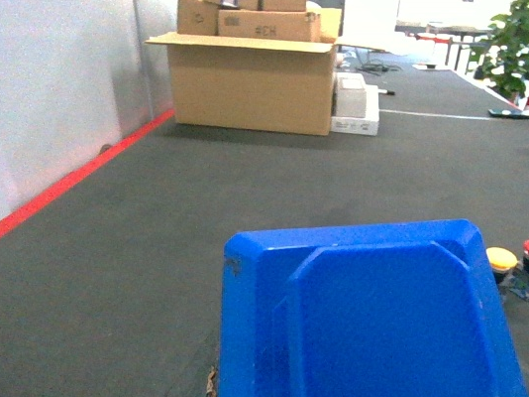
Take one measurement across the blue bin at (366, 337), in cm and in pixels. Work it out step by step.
True size: about 4.9 cm
Edges: (222, 337), (509, 337)
Size in pixels = 509 - 222 = 287 px
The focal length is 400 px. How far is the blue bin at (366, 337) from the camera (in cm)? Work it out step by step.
Distance from the camera = focal length * true size / size in pixels = 400 * 4.9 / 287 = 6.8 cm
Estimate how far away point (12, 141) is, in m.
0.708
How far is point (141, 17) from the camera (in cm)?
112.9
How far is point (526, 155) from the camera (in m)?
1.109
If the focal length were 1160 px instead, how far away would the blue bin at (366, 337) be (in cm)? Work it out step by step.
Distance from the camera = focal length * true size / size in pixels = 1160 * 4.9 / 287 = 19.8 cm
